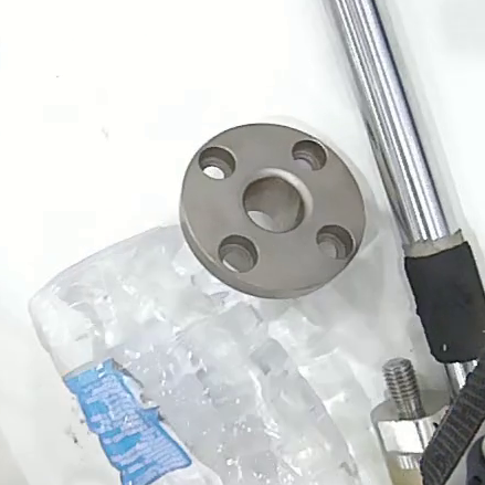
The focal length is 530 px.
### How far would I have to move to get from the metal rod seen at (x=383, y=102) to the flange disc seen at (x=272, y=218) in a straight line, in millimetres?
46mm

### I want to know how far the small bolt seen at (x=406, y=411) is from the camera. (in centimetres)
16.0cm

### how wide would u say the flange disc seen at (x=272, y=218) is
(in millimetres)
56mm

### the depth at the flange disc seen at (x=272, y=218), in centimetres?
15.8cm

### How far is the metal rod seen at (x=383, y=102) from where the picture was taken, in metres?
0.146m

